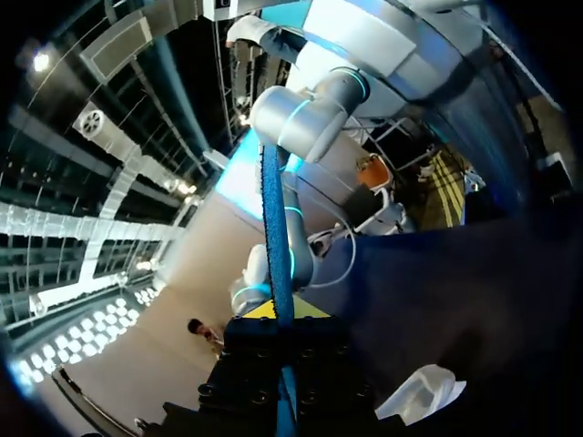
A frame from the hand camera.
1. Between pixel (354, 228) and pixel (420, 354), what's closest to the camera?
pixel (420, 354)
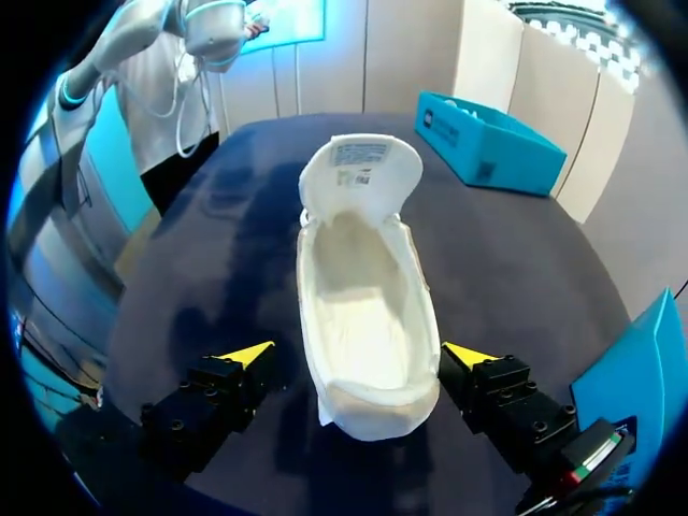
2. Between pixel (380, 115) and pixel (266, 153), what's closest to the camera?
pixel (266, 153)
